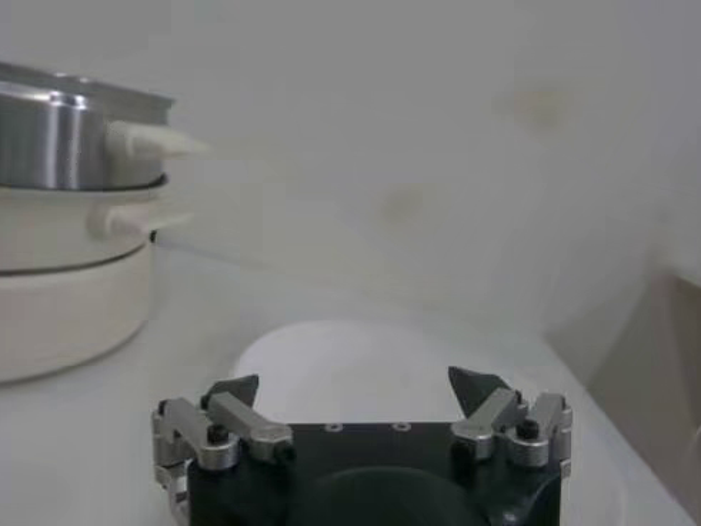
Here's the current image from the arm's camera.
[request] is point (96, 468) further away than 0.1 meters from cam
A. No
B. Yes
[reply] B. Yes
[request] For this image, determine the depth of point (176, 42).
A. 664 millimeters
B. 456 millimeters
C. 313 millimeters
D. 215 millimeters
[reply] A. 664 millimeters
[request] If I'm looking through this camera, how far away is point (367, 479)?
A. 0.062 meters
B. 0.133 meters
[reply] B. 0.133 meters
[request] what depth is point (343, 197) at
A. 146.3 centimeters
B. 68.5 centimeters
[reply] B. 68.5 centimeters
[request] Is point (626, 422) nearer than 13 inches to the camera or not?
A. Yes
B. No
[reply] B. No
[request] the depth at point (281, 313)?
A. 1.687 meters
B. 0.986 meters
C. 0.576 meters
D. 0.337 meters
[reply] C. 0.576 meters
